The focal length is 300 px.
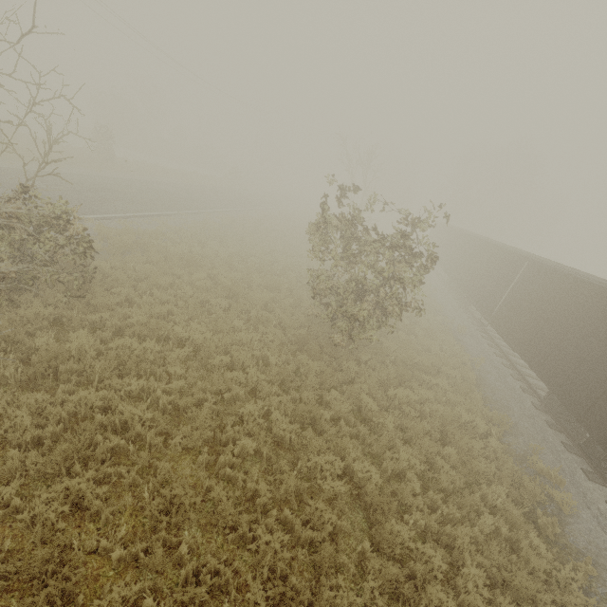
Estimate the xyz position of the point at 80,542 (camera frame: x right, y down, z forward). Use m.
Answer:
(-3.14, 3.35, 4.26)

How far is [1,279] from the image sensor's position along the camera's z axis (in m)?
7.63

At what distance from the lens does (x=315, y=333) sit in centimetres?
1160

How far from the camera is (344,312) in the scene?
10.3 m

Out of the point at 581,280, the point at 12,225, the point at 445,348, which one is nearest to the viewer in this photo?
the point at 12,225

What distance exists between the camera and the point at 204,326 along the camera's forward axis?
934cm

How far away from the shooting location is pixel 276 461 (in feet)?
21.2

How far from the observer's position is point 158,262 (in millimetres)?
11820

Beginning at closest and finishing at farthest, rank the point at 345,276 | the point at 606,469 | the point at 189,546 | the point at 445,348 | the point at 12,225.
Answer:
the point at 189,546
the point at 12,225
the point at 606,469
the point at 445,348
the point at 345,276

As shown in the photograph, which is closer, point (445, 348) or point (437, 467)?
point (437, 467)

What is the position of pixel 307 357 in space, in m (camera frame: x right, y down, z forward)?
(0.14, 1.73, 9.79)

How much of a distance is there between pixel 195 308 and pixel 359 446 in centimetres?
650

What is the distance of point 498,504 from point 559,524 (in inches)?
56.2

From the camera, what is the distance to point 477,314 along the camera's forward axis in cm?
2170

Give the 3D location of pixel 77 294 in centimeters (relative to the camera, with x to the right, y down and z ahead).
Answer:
(-647, -26, 869)

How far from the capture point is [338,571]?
5.02 metres

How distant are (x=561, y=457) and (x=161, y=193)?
86.2 ft

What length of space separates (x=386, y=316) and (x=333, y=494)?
19.1 ft

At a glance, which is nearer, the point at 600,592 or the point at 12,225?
the point at 600,592

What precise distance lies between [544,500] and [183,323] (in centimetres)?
1044

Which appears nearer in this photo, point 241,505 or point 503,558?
point 241,505

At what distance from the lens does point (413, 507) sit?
247 inches

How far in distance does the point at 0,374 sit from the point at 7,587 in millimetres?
3760
